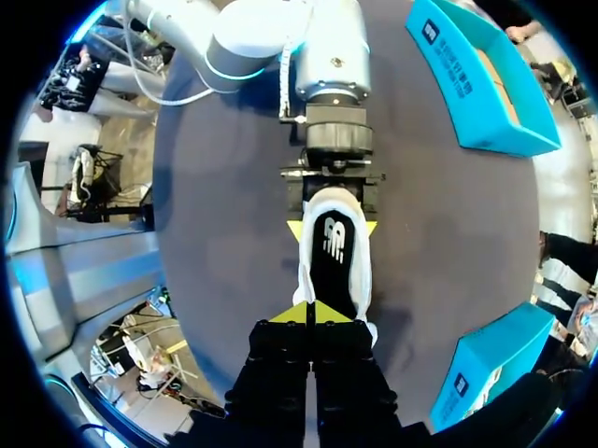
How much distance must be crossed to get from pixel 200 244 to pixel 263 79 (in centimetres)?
33.7

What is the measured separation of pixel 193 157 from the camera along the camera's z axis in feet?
1.022

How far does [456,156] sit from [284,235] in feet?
1.138

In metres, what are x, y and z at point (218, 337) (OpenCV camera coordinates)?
(-0.201, 0.231, 0.340)

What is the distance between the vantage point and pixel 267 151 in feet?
0.989

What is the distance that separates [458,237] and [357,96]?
0.292 meters

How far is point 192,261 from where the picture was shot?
328 mm

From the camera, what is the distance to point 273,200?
0.307m

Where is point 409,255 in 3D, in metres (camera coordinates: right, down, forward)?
(0.163, 0.043, 0.298)

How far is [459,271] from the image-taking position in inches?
11.50

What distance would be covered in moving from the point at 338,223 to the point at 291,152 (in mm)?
139

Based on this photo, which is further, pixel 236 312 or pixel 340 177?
pixel 236 312

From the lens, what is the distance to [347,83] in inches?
6.69

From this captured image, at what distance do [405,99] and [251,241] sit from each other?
0.377 meters

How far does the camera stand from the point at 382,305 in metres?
0.308

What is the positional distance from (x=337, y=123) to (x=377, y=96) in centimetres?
20.8

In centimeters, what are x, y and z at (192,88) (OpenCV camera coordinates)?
(-27.2, -32.3, 29.9)

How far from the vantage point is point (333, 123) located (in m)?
0.159

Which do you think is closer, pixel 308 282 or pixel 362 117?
pixel 362 117

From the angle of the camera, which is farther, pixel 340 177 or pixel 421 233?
pixel 421 233

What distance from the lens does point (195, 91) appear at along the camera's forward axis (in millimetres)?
299

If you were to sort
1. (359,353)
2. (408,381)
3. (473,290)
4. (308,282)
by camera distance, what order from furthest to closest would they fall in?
(408,381) → (473,290) → (308,282) → (359,353)

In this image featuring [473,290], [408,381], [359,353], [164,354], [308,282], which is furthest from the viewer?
[164,354]
